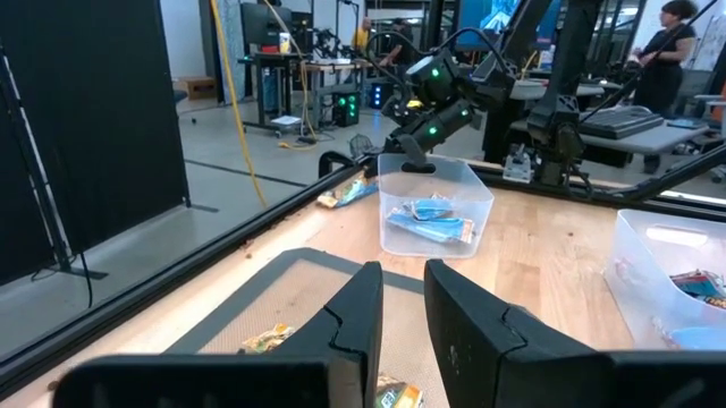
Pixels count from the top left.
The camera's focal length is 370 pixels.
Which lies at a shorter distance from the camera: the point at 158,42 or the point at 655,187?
The point at 655,187.
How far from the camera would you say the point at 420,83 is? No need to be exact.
Approx. 58 centimeters.
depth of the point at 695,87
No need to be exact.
Approx. 424 centimeters.
